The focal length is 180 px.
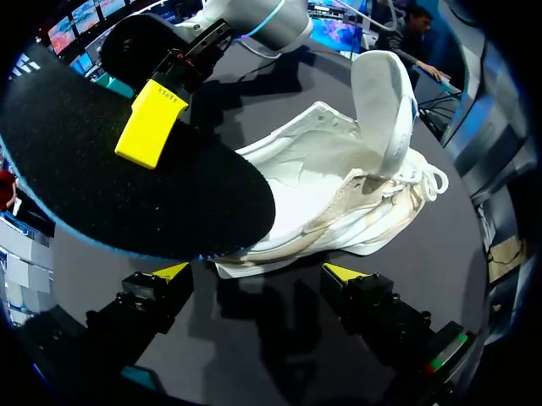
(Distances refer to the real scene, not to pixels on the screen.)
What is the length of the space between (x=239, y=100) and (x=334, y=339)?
1.288ft

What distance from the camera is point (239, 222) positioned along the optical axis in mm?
94

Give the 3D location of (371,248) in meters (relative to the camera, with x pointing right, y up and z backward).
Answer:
(0.110, -0.048, -0.159)

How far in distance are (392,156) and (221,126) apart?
0.862 ft

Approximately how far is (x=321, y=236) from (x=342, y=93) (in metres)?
0.335

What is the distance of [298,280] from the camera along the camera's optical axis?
6.63 inches

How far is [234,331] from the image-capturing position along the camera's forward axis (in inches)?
5.86

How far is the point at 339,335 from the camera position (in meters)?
0.137

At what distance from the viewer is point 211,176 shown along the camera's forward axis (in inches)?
3.63

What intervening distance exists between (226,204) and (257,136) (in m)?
0.186

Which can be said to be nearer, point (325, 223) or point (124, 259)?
point (325, 223)

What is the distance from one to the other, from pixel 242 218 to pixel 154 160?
0.055 meters

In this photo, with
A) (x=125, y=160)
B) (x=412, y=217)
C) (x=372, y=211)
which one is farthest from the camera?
(x=412, y=217)

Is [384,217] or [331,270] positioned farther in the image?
[384,217]

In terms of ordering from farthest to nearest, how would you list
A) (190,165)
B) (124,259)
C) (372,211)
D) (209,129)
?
(209,129)
(124,259)
(372,211)
(190,165)

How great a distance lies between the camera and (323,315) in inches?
5.91

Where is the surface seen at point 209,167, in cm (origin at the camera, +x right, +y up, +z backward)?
(-3.1, 1.9, -9.4)

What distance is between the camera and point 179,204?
0.232 ft

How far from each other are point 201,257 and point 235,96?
330mm

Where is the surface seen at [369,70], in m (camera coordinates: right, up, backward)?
(0.057, 0.072, -0.065)

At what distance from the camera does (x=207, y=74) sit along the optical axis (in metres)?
0.115

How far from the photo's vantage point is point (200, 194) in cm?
8.2

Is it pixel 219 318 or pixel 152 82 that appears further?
pixel 219 318
